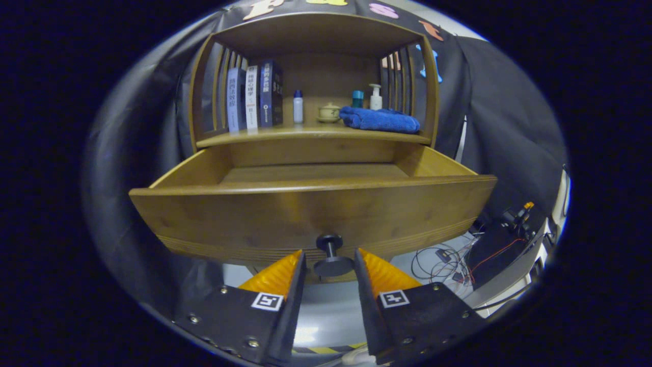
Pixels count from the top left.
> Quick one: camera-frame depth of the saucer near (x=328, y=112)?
around 48.8 cm
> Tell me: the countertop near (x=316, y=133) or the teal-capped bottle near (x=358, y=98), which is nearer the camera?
the countertop
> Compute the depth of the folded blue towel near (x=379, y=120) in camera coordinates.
around 33.0 cm
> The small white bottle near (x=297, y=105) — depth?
around 47.5 cm
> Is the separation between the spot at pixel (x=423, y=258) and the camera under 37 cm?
no
